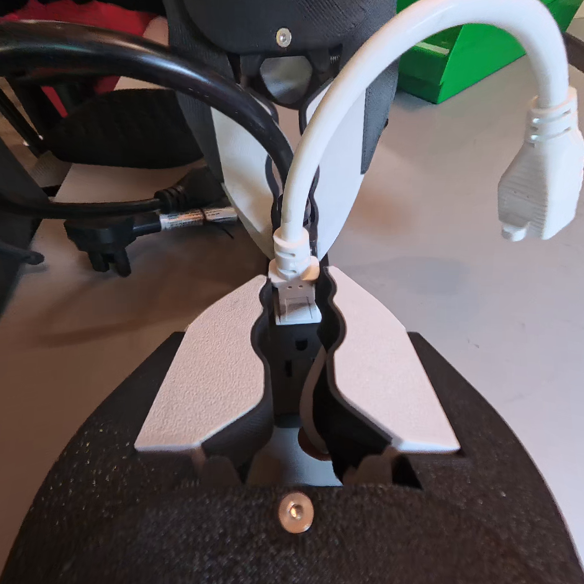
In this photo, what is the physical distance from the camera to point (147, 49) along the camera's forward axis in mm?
71

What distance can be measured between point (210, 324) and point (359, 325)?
0.150ft

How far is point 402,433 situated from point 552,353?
0.523ft

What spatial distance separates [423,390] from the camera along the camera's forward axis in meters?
0.07

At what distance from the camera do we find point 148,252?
9.45 inches

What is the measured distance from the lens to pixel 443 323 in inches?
7.22

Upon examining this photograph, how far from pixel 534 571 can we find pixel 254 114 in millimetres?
120

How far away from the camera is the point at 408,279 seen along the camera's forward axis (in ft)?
0.67

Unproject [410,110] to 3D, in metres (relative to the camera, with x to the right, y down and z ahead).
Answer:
(0.127, -0.194, 0.322)

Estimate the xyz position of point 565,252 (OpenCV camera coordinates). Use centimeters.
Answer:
(18.6, -2.7, 20.3)

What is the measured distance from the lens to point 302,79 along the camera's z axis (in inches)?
5.69

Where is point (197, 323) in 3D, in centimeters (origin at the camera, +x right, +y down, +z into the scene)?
(-2.9, 1.0, 9.6)

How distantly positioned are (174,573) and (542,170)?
0.17 metres

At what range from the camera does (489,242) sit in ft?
0.70

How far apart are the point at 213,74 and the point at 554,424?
20.5 centimetres

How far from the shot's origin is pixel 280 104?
155mm

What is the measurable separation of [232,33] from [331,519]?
0.15 meters

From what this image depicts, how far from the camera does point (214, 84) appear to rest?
0.279 ft
